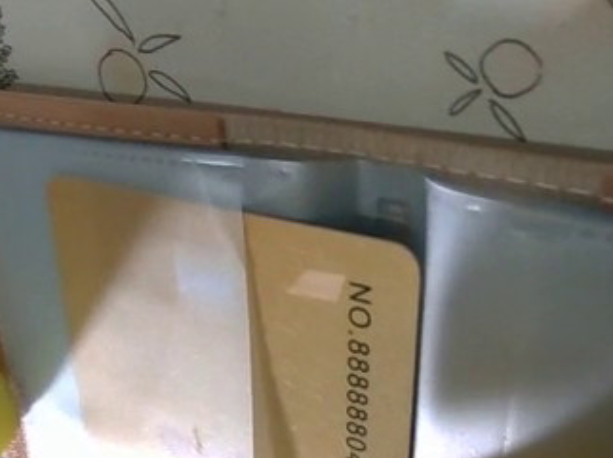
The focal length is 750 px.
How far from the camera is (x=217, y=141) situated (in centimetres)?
9.0

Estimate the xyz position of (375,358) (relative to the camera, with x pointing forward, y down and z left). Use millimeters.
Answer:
(83, 15, -8)

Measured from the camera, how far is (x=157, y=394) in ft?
0.349

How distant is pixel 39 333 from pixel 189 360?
0.032m

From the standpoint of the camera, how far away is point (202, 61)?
92 mm

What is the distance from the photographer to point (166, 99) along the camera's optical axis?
97 mm

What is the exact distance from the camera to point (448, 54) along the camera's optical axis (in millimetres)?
76

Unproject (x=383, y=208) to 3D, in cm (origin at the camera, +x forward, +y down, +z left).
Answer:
(7.9, -0.2, -0.8)

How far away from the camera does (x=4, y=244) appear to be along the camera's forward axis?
11.5cm

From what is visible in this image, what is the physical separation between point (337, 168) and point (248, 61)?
0.060 ft

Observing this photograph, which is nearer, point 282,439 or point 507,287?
point 507,287

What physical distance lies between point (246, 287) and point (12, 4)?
55mm

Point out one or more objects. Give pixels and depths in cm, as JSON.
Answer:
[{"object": "tan card", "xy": [334, 371], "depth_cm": 8.6}]

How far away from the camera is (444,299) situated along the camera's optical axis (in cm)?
7.7

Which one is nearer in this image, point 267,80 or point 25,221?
point 267,80

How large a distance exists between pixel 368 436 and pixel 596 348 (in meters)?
0.029

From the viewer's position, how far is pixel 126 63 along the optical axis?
0.325 ft
